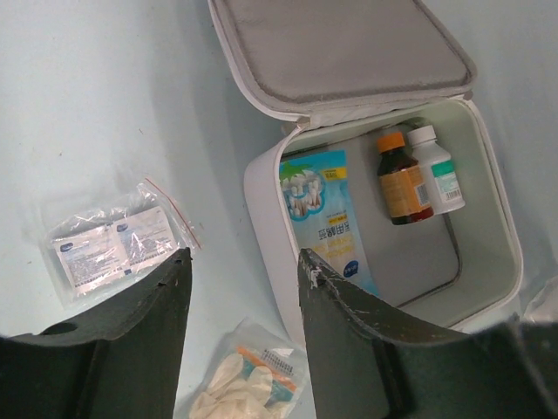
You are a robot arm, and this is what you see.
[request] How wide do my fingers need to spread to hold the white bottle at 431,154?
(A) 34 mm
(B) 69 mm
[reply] (A) 34 mm
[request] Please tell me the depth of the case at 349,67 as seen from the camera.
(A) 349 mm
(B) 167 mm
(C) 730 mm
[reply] (A) 349 mm
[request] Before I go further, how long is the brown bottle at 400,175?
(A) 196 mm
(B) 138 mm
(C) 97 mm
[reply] (C) 97 mm
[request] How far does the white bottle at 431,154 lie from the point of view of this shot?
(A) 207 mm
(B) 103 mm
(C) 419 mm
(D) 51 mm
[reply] (C) 419 mm
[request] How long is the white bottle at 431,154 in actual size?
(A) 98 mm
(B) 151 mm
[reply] (A) 98 mm
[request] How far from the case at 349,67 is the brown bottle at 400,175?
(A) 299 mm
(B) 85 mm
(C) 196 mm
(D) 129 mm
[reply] (D) 129 mm
